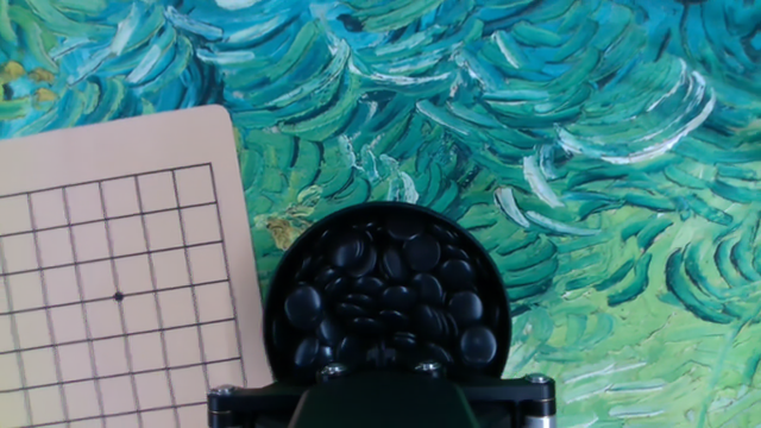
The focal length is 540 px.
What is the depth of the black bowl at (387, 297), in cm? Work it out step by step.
Physical size ≈ 12.4 cm
Opposite edges: (269, 294), (503, 288)
Size in pixels = √((503 − 269)² + (294 − 288)²) = 234 px
Depth = focal length × physical size / size in pixels = 540 × 12.4 / 234 = 28.6 cm
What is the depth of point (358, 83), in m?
0.324
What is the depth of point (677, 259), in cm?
32.1
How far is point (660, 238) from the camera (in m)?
0.321
